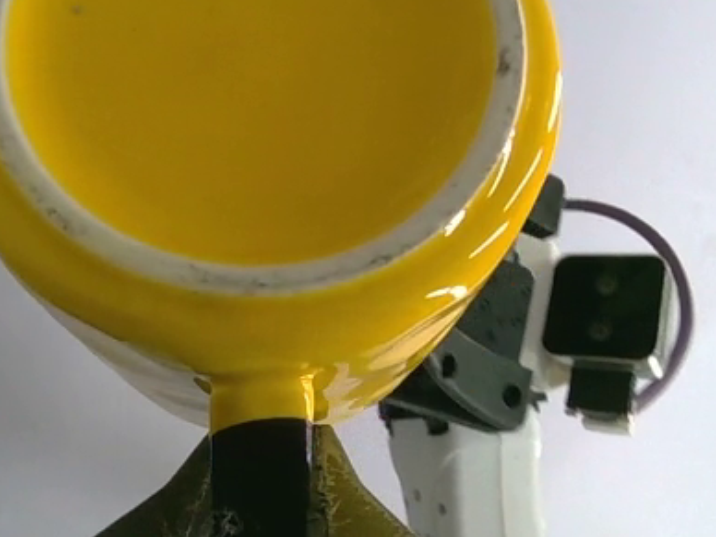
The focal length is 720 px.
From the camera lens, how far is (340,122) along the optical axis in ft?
0.300

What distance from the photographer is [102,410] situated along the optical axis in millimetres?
532

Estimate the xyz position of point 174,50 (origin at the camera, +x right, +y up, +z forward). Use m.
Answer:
(-0.024, 0.028, 0.093)

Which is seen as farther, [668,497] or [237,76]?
[668,497]

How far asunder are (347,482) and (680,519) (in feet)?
2.460

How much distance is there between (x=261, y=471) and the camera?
93 mm

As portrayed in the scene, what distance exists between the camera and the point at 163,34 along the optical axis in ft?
0.307

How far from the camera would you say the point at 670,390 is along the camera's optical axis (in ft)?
2.303

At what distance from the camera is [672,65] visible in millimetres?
636

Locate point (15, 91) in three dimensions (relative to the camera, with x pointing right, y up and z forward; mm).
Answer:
(-43, 22, 88)

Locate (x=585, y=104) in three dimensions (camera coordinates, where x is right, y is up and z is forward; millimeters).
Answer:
(188, 135, 616)

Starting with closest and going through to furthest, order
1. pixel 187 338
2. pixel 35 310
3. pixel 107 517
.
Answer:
pixel 187 338
pixel 35 310
pixel 107 517

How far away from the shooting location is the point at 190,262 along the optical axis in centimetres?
8.3

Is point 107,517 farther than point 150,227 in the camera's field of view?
Yes

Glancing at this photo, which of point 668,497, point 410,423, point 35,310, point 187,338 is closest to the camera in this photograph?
point 187,338

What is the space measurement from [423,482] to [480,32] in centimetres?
27.4

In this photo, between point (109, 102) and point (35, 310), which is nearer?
point (109, 102)

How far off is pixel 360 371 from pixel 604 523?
695mm

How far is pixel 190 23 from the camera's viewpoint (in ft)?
0.309

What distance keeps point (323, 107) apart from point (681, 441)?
2.403 feet

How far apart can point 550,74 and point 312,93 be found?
3.1cm

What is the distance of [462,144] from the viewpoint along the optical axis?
0.090m
